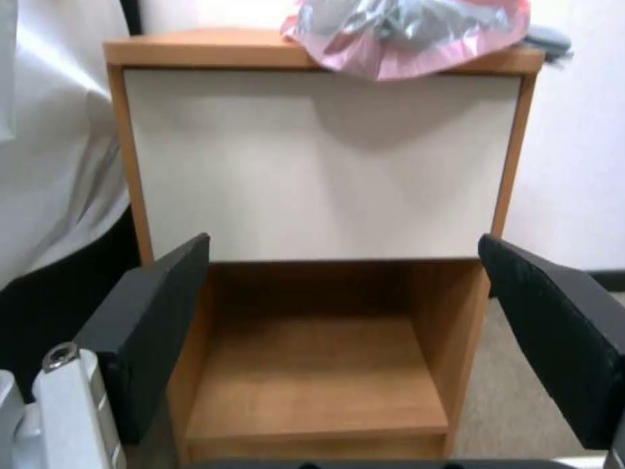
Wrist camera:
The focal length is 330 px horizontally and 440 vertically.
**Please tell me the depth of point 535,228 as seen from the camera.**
around 0.733 metres

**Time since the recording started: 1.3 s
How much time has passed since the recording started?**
1.3 seconds have passed since the recording started.

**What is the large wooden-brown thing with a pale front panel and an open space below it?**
It is a small wooden cabinet.

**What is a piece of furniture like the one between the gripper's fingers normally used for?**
Storing things

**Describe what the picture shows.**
A robot gripper's two dark fingers frame a small wooden cabinet with a white front panel, an open lower compartment and a pink and silver plastic item on top.

